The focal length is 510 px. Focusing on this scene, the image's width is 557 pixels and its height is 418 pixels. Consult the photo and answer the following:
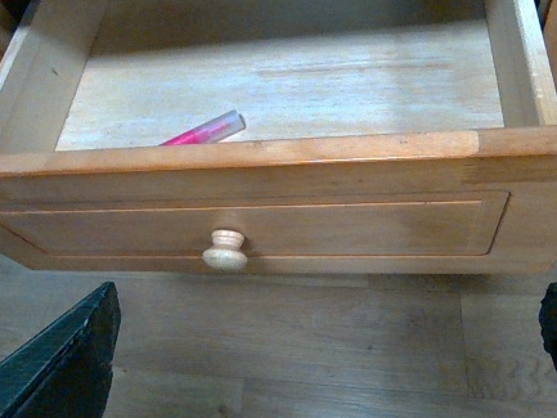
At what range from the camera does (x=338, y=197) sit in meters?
0.24

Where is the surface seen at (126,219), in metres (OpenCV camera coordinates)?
(-0.086, 0.006, 0.291)

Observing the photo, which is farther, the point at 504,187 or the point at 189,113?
the point at 189,113

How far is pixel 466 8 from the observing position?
0.38 meters

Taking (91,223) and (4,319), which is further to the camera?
(4,319)

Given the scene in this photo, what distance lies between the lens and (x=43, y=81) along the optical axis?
38.5cm

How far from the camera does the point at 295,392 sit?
587mm

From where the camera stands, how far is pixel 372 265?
32.5 centimetres

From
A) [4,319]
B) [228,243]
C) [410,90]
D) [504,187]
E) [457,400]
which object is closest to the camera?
[504,187]

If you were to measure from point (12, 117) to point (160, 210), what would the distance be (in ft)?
0.52

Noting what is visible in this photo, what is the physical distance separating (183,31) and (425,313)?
1.330 feet

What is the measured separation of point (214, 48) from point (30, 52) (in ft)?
0.46

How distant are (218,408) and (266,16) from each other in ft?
1.42

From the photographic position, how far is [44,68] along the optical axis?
0.39 metres

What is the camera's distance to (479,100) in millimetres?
343

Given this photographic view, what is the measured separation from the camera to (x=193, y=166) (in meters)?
0.23

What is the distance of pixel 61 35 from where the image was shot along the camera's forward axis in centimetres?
40.5

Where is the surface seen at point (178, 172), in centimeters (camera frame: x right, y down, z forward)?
(-4.7, -1.7, 23.9)

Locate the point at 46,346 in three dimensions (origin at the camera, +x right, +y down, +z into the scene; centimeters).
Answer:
(-3.5, 2.1, 7.9)

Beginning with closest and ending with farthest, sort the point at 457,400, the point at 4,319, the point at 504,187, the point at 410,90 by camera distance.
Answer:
the point at 504,187 < the point at 410,90 < the point at 457,400 < the point at 4,319

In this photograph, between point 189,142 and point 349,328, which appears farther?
point 349,328

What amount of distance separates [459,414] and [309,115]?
14.61 inches

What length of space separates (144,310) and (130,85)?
1.140ft
